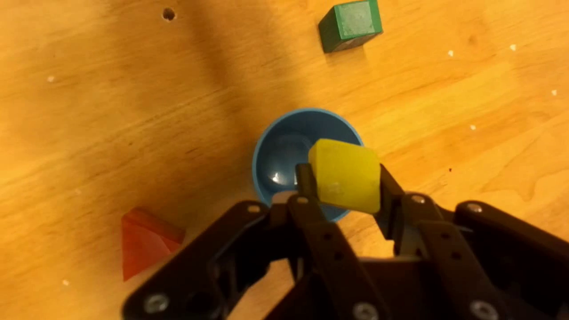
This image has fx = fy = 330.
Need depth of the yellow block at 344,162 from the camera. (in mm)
153 millimeters.
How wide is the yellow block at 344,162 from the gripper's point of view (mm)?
31 millimeters.
